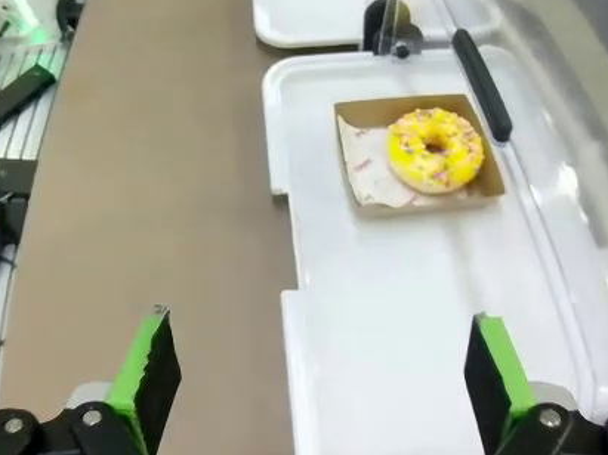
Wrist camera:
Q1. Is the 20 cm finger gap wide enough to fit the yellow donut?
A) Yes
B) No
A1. A) Yes

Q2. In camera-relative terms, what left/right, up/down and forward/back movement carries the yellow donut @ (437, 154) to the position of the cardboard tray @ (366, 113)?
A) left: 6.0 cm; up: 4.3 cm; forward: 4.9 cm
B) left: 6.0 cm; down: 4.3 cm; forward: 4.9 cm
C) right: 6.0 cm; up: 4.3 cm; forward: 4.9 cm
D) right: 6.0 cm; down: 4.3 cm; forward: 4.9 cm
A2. A) left: 6.0 cm; up: 4.3 cm; forward: 4.9 cm

